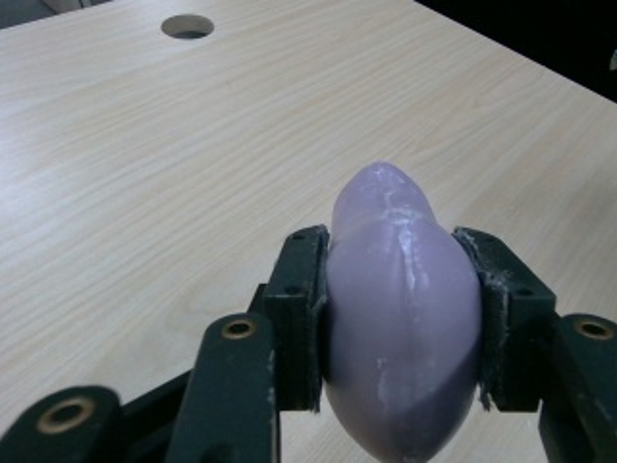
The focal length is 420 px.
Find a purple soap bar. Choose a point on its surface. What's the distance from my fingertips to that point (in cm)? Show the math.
Where the fingertips would meet: at (392, 259), depth ≈ 11.4 cm
Purple soap bar: at (403, 317), depth ≈ 7.1 cm
Forward = object depth - fingertip depth = 7.1 - 11.4 = -4.3 cm
Right of the fingertips ≈ -0.2 cm
Down from the fingertips ≈ 0.7 cm
Straight-line distance = √(forward² + right² + down²) = √((-4.3)² + (-0.2)² + 0.7²) = 4.4 cm
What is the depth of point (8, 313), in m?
0.215
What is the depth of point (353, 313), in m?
0.076
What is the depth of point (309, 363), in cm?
7.5
